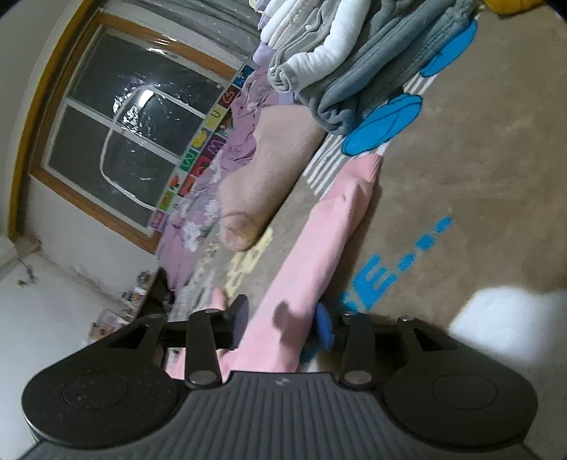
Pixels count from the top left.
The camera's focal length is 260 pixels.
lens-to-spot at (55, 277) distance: 1.83m
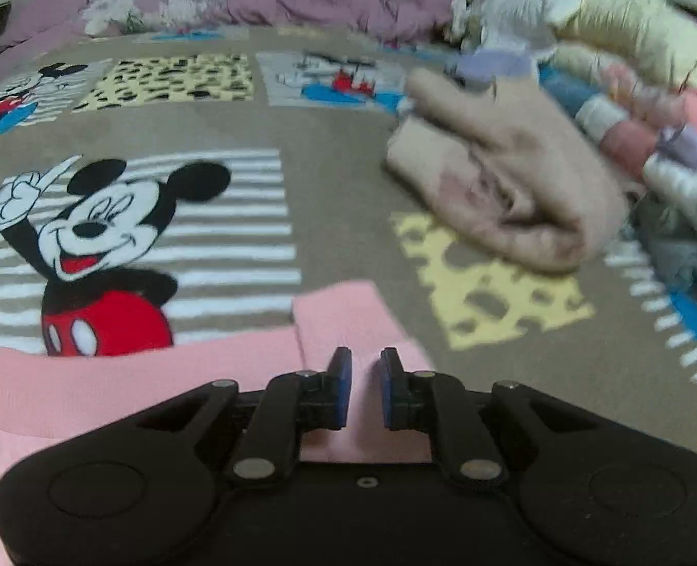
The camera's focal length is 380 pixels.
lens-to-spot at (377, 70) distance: 0.66m
